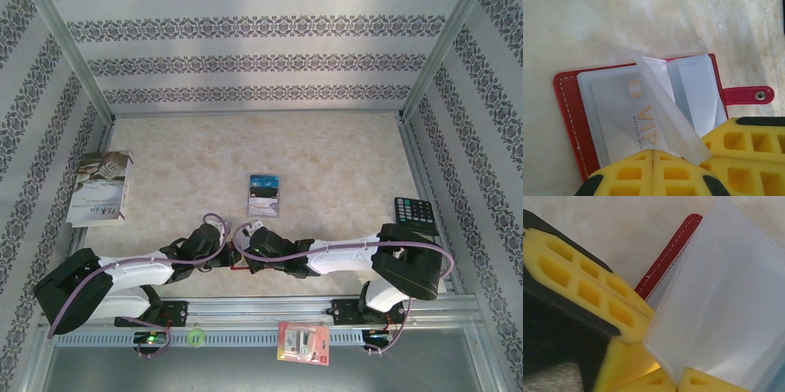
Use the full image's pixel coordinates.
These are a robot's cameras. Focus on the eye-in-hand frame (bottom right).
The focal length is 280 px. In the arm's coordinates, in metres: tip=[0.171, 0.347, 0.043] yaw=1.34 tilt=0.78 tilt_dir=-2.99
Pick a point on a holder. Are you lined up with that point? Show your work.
Holder: pixel (667, 250)
Where the gripper would land if it went straight down: (699, 373)
Gap right in the picture ≈ -0.015 m
Gap up in the picture ≈ 0.060 m
Picture right, in the arm's axes = (cos(yaw), sin(yaw)) = (cos(1.34), sin(1.34)) = (0.229, 0.973)
Picture up, in the arm's axes = (-sin(yaw), cos(yaw)) = (-0.973, 0.229)
Move = gap right × picture right + gap up × picture up = -0.015 × (0.229, 0.973) + 0.060 × (-0.973, 0.229) = (-0.062, -0.001) m
Goal = tip + move = (0.171, 0.347) + (-0.062, -0.001) = (0.109, 0.346) m
Length of the move = √((-0.062)² + (-0.001)²) = 0.062 m
Lined up (within 0.02 m)? 0.062 ≥ 0.02, so no
